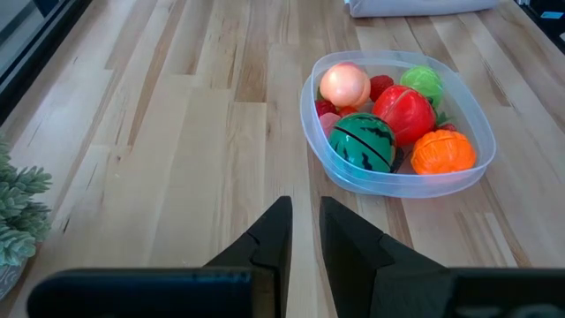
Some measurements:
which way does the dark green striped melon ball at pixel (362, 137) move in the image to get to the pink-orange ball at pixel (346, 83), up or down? Up.
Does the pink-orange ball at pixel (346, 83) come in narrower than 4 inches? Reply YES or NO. YES.
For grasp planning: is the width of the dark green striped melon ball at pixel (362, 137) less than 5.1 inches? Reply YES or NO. YES.
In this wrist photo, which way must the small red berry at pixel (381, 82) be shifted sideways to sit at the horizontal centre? Left.
